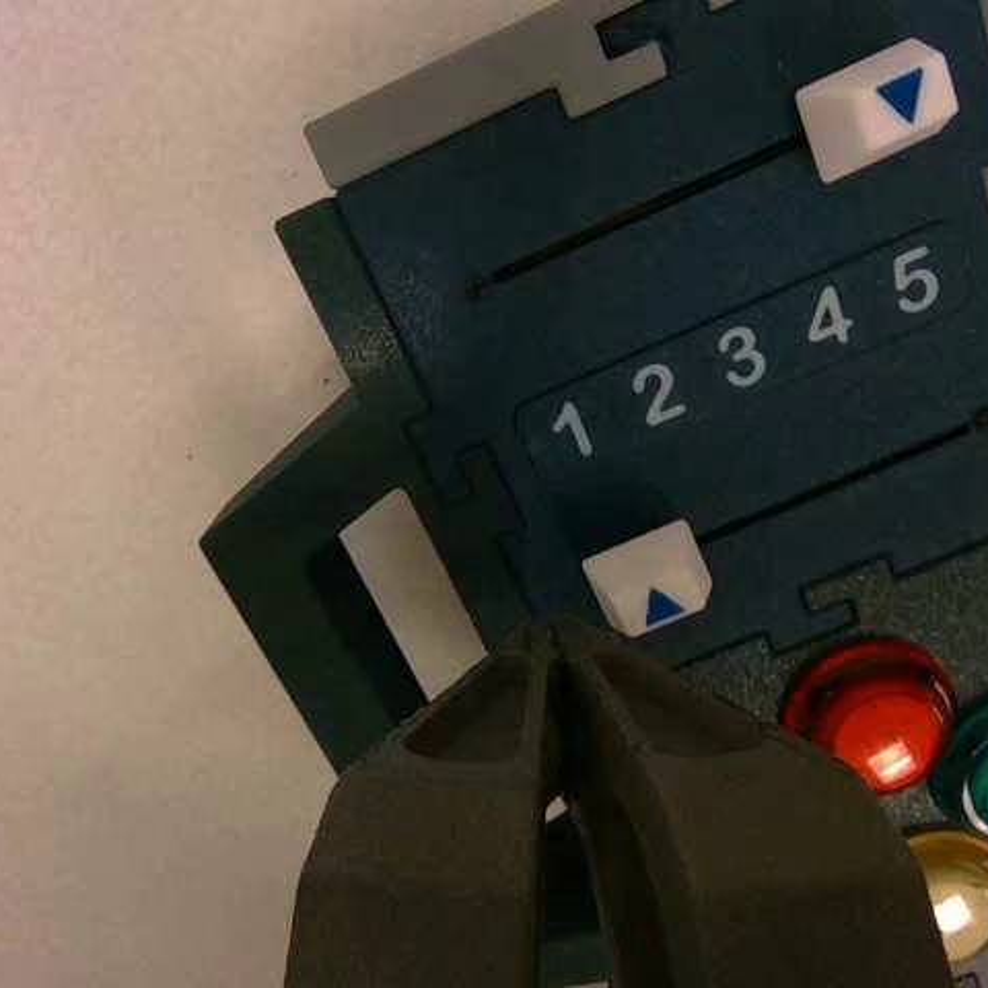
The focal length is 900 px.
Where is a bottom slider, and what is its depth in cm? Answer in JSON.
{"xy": [647, 579], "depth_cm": 14.5}
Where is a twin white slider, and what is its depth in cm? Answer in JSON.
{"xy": [875, 108], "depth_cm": 12.0}
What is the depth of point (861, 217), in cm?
13.9
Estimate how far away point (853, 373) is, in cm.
14.7
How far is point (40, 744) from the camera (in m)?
0.265
